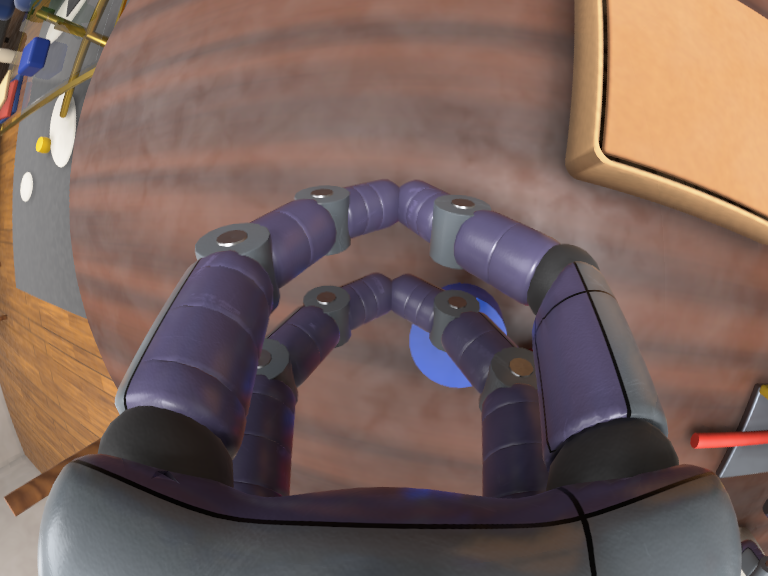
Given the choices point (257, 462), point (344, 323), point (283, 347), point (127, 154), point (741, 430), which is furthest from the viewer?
point (127, 154)

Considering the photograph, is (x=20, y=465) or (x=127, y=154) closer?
(x=127, y=154)

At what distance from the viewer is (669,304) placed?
18.4 cm

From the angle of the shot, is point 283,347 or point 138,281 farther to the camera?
point 138,281

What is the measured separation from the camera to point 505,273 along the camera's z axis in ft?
0.312

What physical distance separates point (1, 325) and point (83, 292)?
3791mm

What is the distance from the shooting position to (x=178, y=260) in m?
0.274

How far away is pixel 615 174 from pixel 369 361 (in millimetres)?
191

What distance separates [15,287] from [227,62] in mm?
3199

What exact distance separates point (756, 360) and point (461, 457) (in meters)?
0.256

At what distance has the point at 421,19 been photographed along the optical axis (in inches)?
7.56

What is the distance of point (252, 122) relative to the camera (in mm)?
235

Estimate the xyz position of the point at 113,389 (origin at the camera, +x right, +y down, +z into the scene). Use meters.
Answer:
(-1.455, 0.546, 1.487)

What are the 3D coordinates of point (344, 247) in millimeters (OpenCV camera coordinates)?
(-14, -14, 124)

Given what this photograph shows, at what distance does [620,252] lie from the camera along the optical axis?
0.620 ft

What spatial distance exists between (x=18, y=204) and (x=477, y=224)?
308.2 centimetres

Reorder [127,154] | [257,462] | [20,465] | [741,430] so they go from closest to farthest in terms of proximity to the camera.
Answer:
[257,462] → [741,430] → [127,154] → [20,465]

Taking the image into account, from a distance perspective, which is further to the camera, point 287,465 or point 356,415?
point 356,415

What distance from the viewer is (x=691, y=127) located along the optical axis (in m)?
0.113

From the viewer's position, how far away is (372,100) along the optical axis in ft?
0.693

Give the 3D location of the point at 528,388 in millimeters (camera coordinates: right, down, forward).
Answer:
(45, 32, 103)

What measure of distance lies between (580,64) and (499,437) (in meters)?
0.197

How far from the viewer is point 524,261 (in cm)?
9.1
